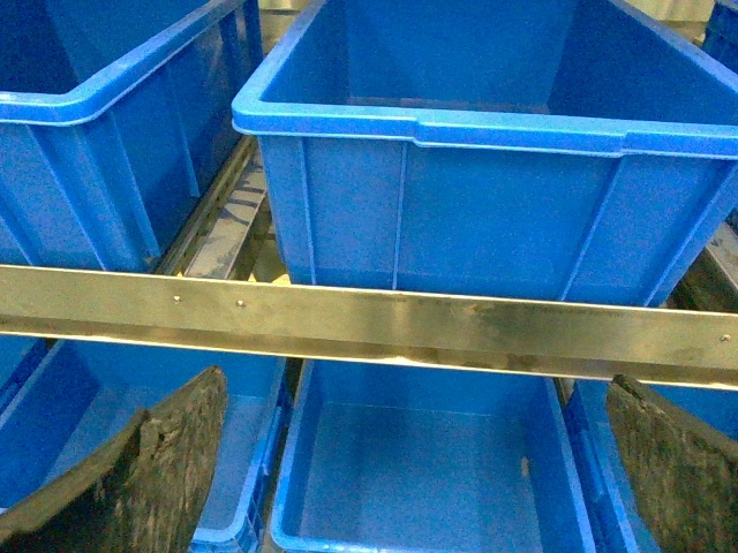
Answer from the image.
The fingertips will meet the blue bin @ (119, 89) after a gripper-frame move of 185 millimetres left, 27 millimetres up and 271 millimetres forward.
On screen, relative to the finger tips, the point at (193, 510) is lower.
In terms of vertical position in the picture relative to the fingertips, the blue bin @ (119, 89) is further up.
